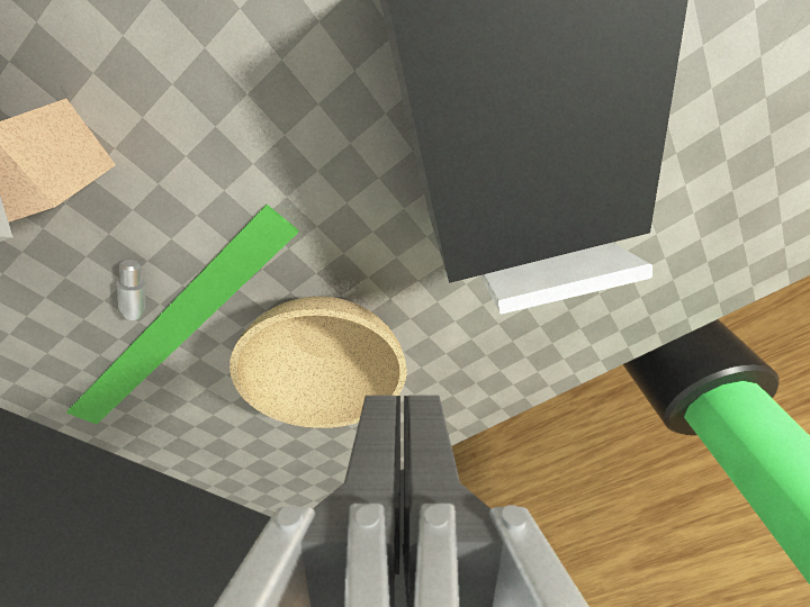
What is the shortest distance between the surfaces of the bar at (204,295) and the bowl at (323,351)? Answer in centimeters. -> approximately 2.3 cm
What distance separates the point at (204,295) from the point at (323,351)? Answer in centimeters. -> approximately 8.3 cm
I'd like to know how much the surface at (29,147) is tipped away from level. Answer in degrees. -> approximately 90°
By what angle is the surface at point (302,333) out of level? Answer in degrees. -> approximately 0°
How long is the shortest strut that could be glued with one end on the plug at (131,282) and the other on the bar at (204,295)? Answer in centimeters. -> approximately 0.8 cm
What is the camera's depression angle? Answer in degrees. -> approximately 52°
